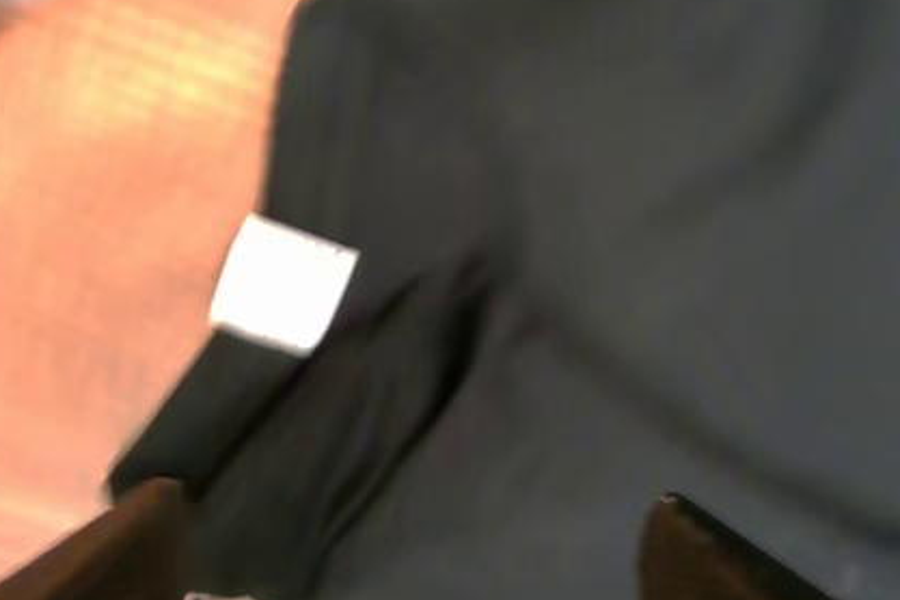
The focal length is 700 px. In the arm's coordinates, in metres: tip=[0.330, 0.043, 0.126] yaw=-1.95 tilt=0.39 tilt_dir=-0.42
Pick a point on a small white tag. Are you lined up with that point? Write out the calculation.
Small white tag: at (285, 273)
Spot straight below the gripper: (410, 346)
Gap right in the picture ≈ -0.041 m
Gap up in the picture ≈ 0.024 m
Picture right, in the arm's axes = (cos(yaw), sin(yaw)) = (cos(-1.95), sin(-1.95)) = (-0.370, -0.929)
Picture up, in the arm's axes = (-sin(yaw), cos(yaw)) = (0.929, -0.370)
Move = gap right × picture right + gap up × picture up = -0.041 × (-0.370, -0.929) + 0.024 × (0.929, -0.370) = (0.037, 0.029) m
Target = tip + move = (0.330, 0.043) + (0.037, 0.029) = (0.367, 0.072) m
Distance to move = √(0.037² + 0.029²) = 0.047 m
Lined up (within 0.02 m)? 0.047 ≥ 0.02, so no
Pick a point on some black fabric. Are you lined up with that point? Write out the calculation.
Black fabric: at (708, 108)
Spot straight below the gripper: (410, 346)
Gap right in the picture ≈ 0.094 m
Gap up in the picture ≈ 0.077 m
Picture right, in the arm's axes = (cos(yaw), sin(yaw)) = (cos(-1.95), sin(-1.95)) = (-0.370, -0.929)
Picture up, in the arm's axes = (-sin(yaw), cos(yaw)) = (0.929, -0.370)
Move = gap right × picture right + gap up × picture up = 0.094 × (-0.370, -0.929) + 0.077 × (0.929, -0.370) = (0.037, -0.116) m
Target = tip + move = (0.330, 0.043) + (0.037, -0.116) = (0.367, -0.073) m
Distance to move = √(0.037² + (-0.116)²) = 0.122 m
Lined up (within 0.02 m)? 0.122 ≥ 0.02, so no
